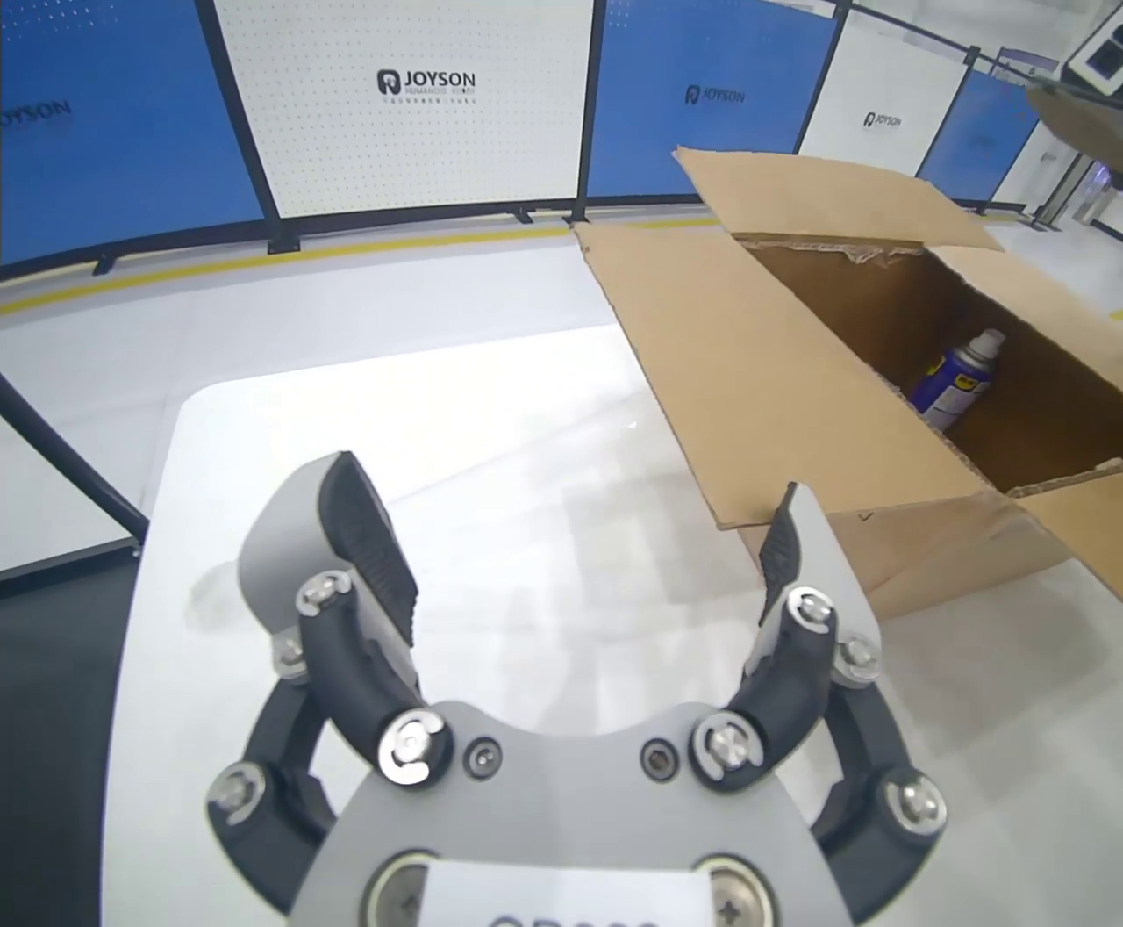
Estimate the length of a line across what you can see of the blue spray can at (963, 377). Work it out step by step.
True size ≈ 4.2 cm
Edges: (942, 358), (980, 393)
Size in the image = sqrt((980 - 942)^2 + (393 - 358)^2) = 52 px
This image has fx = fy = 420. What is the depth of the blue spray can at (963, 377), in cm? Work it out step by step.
Distance = focal length * true size / size in the image = 420 * 4.2 / 52 = 33.9 cm
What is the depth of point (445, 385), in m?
0.40
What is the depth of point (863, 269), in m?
0.33
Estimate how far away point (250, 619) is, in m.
0.25
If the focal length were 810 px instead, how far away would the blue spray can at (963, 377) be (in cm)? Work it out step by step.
Distance = focal length * true size / size in the image = 810 * 4.2 / 52 = 65.4 cm
